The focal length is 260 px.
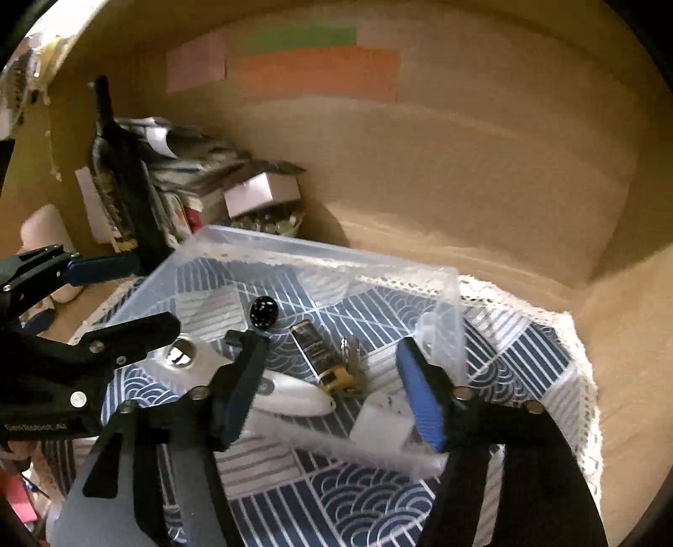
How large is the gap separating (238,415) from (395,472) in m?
0.142

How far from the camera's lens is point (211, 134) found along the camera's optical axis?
32.6 centimetres

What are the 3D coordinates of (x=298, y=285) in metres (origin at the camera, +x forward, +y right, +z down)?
(0.289, -0.036, 0.006)

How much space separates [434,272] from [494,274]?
153 mm

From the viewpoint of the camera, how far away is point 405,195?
28.6cm

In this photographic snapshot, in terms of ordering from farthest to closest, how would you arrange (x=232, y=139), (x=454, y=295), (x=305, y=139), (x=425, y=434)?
(x=232, y=139)
(x=305, y=139)
(x=454, y=295)
(x=425, y=434)

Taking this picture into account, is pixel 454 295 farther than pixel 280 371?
No

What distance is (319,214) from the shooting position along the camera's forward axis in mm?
350

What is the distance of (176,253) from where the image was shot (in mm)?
214

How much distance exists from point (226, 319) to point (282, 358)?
78 millimetres

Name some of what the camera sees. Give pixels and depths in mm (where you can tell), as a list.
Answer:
- dark gold-ended lighter (316, 353): 204 mm
- white block (381, 425): 140 mm
- pink box (260, 193): 278 mm
- dark bottle (121, 181): 219 mm
- black speckled ball (263, 313): 233 mm
- clear plastic bin (294, 248)

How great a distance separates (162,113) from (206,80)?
13.5cm

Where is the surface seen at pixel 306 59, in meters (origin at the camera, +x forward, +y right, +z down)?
(0.218, -0.028, -0.252)

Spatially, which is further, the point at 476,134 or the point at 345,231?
the point at 345,231

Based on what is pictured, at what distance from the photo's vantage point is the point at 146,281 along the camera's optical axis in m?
0.183

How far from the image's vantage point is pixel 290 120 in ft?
0.913

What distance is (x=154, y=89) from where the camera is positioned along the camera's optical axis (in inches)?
11.56

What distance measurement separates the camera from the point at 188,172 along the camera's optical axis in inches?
9.95
